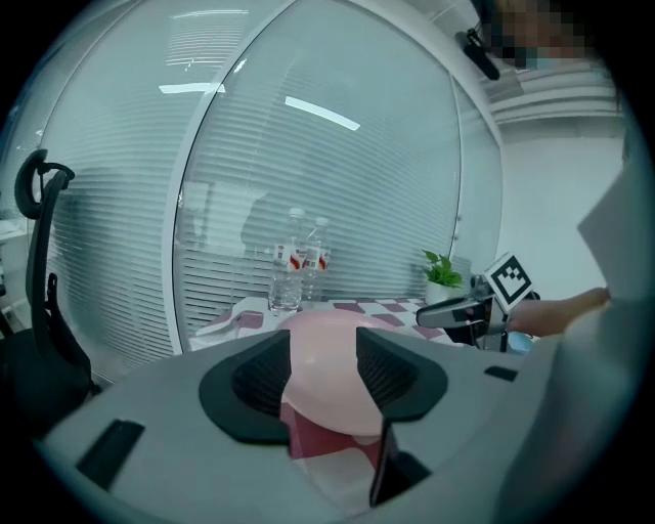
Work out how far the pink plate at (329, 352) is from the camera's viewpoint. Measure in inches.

approximately 9.3 in

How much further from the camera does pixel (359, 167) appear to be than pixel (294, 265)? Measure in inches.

approximately 5.6 in

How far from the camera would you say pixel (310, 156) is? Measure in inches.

approximately 14.9 in

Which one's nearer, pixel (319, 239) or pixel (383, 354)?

pixel (383, 354)

